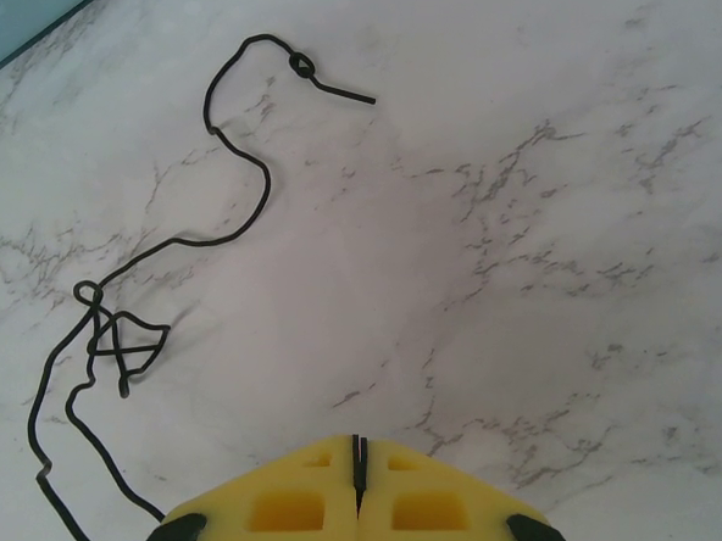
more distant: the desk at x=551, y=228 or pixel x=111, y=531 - pixel x=111, y=531
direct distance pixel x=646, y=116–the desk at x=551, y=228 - 0.04 meters
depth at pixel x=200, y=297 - 0.16 meters
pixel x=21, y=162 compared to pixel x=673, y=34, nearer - pixel x=673, y=34
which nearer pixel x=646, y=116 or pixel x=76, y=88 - pixel x=646, y=116
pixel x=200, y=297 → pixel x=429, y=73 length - 0.10 meters
